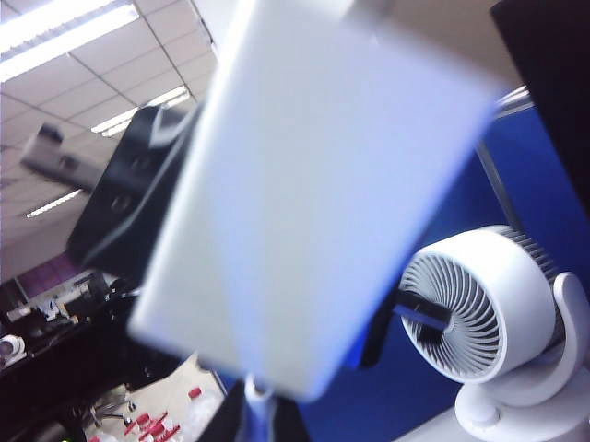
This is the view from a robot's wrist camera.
spatial distance the point at (518, 158) to the point at (247, 364) (centimeters): 72
nearest to cam (the point at (518, 158)|the point at (502, 342)): point at (502, 342)
nearer the camera, the point at (247, 364) or the point at (113, 239): point at (247, 364)
proximity winner the point at (87, 316) vs the point at (436, 399): point at (87, 316)
